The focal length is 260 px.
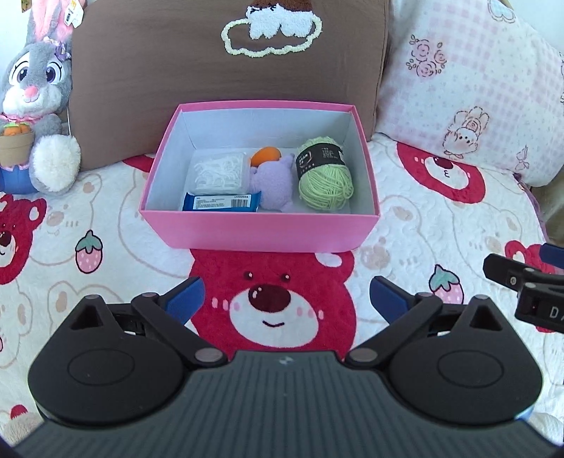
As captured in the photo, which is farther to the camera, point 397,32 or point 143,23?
point 397,32

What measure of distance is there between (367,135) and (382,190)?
12.4cm

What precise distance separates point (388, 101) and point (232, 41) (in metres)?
0.30

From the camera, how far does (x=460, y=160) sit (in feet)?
1.56

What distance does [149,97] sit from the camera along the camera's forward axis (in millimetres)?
367

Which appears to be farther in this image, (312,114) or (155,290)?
(312,114)

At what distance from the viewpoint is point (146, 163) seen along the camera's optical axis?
17.34 inches

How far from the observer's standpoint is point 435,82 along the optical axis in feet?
1.20

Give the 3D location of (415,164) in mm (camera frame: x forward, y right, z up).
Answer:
(468, 259, 104)

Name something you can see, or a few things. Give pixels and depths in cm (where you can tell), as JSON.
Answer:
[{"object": "brown pillow", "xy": [159, 70], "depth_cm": 34.8}, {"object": "grey bunny plush", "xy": [35, 106]}, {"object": "purple plush toy", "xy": [271, 183], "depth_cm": 38.3}, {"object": "blue packet", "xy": [221, 202], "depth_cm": 37.4}, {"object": "pink box", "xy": [259, 231], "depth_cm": 31.1}, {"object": "blanket", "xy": [405, 226], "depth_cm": 39.8}]

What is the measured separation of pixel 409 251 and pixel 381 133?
266 millimetres

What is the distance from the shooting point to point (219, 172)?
0.37 metres

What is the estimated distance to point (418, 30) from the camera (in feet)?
1.02

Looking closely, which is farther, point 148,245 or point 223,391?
point 148,245

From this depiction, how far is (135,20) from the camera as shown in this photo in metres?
0.31

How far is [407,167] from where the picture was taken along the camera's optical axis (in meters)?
0.46

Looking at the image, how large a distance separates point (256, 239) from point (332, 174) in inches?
5.29

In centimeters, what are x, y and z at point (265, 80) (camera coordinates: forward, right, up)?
(36.7, -2.9, 21.1)
